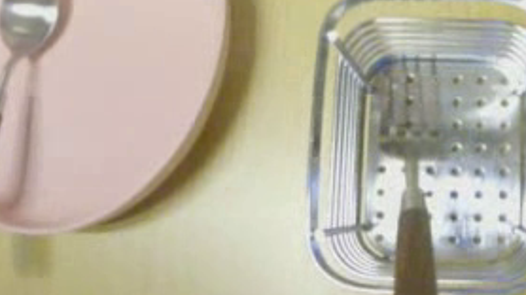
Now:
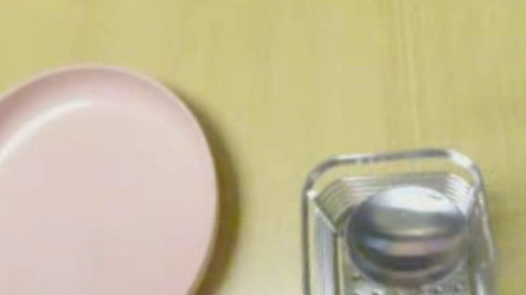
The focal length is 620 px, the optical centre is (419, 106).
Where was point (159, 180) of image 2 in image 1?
[165, 9]
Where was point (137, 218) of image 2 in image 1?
[135, 60]
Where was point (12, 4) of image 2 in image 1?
out of view
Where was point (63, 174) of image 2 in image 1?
[59, 11]
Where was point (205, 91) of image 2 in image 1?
out of view
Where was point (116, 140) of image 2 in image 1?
out of view
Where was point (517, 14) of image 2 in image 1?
out of view
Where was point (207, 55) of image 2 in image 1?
out of view
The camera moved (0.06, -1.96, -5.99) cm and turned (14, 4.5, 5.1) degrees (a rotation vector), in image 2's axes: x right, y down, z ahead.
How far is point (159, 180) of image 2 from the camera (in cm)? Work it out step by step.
Same point in image 1: (165, 9)
Lens distortion: too large to triangulate
Depth by eye ≈ 36.0 cm
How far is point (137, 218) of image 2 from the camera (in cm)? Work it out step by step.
Same point in image 1: (135, 60)
Lens distortion: too large to triangulate
Depth by eye ≈ 34.9 cm
